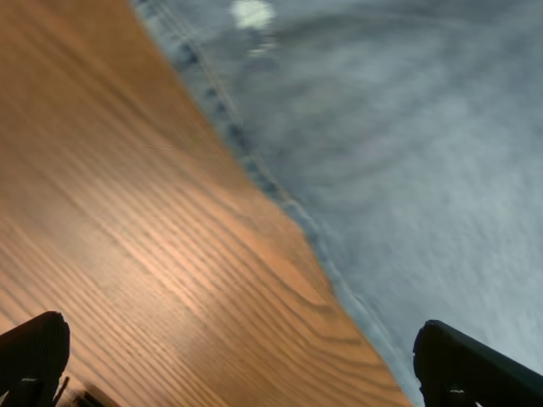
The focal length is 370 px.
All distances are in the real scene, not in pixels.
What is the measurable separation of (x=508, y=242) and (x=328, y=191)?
12.7cm

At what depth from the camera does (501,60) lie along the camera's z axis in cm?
21.7

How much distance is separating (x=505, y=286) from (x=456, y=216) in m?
0.068

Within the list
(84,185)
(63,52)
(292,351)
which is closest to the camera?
(63,52)

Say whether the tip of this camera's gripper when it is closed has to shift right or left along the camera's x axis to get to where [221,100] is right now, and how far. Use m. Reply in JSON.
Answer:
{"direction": "left", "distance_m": 0.022}

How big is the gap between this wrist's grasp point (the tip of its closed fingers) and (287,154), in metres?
0.152

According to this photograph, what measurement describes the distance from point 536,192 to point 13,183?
1.120 ft

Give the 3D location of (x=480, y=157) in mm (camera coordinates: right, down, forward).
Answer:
(128, -28, 236)

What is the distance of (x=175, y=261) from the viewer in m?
0.254

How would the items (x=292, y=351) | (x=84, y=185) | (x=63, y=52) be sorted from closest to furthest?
(x=63, y=52) < (x=84, y=185) < (x=292, y=351)

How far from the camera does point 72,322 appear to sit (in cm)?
27.0

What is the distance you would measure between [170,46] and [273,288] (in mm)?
172

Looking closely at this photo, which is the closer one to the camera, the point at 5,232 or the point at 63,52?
the point at 63,52

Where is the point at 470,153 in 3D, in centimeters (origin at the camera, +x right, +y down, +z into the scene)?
(12.2, -3.1, 23.4)

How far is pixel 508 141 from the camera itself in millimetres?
233

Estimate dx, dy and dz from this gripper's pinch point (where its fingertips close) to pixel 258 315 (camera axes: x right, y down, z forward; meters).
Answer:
(-0.002, 0.049, 0.177)

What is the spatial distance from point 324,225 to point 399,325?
0.100 m

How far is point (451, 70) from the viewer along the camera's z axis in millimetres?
218

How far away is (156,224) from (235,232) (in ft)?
0.177

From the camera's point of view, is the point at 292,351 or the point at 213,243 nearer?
the point at 213,243

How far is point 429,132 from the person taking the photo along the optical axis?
229mm

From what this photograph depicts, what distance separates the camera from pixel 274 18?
0.205 metres

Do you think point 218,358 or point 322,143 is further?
point 218,358

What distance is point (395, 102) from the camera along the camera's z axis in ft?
0.730

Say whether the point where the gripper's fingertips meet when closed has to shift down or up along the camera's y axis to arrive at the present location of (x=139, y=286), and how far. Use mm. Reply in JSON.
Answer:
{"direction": "down", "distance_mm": 27}

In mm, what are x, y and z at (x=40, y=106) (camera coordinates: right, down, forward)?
(-143, -60, 216)

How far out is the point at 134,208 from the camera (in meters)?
0.240
